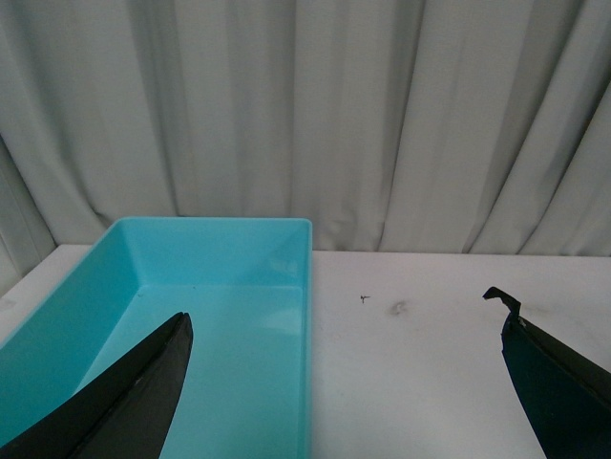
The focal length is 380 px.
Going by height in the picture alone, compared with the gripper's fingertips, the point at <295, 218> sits higher.
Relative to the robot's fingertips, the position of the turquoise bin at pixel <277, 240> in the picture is higher.
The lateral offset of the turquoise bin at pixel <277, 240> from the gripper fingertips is 44 millimetres to the left.
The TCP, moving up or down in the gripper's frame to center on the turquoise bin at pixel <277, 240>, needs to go 178 millimetres down.
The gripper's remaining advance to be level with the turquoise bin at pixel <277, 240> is 338 millimetres.
